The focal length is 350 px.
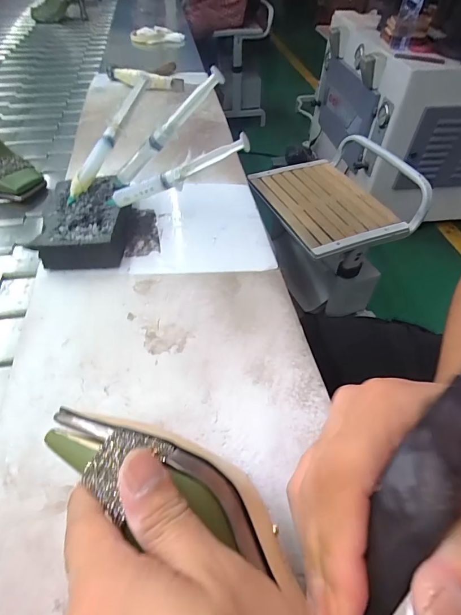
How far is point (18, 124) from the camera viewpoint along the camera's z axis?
73.2cm

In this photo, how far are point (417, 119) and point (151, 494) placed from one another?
4.651ft

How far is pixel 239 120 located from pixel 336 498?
259.9cm

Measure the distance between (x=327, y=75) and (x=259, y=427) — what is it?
1.850 metres

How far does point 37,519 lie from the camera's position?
0.709 feet

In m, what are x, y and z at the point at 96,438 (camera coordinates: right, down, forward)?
(-0.069, 0.068, 0.179)

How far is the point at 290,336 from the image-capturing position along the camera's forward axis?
0.311 m

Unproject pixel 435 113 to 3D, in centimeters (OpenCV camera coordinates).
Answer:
(69.0, -65.4, 116.7)

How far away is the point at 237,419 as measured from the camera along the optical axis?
262mm

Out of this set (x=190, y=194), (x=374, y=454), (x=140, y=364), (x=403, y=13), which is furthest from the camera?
(x=403, y=13)

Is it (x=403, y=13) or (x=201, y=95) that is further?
(x=403, y=13)

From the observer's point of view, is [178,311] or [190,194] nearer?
[178,311]

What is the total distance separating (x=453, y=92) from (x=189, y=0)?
5.357 ft

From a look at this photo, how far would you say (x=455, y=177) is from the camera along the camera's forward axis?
138.4 cm

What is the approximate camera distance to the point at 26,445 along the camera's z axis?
0.245 m

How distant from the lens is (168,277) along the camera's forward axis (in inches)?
13.88

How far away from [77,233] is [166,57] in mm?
1016

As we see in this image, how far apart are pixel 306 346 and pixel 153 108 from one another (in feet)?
1.758

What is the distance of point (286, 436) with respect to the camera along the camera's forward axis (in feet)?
0.836

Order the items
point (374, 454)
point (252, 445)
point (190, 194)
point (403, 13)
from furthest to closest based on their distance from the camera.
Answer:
point (403, 13)
point (190, 194)
point (252, 445)
point (374, 454)

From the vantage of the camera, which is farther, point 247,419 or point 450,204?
point 450,204

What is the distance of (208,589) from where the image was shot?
0.117 meters

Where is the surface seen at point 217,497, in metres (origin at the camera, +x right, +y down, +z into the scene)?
(-0.007, 0.095, 0.173)
